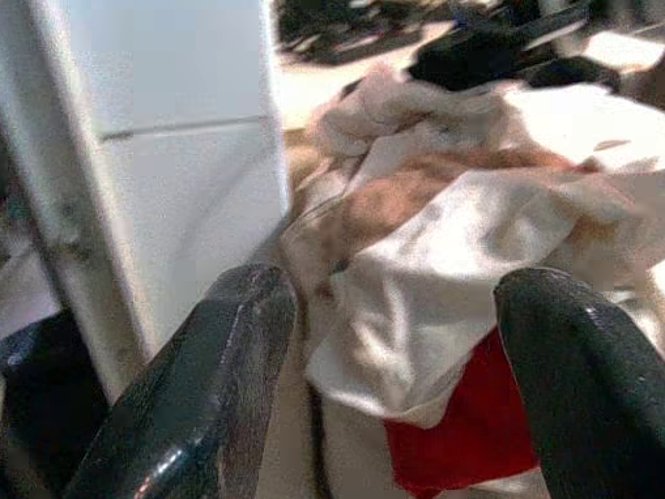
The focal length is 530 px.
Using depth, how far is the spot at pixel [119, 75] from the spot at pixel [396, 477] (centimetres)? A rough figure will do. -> 32
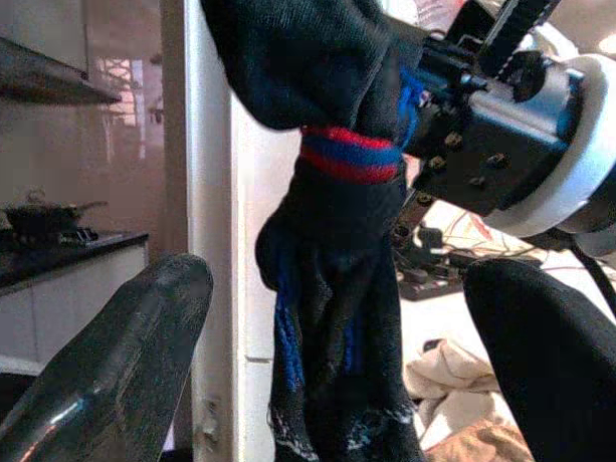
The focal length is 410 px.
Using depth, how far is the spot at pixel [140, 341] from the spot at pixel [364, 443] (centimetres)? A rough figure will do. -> 8
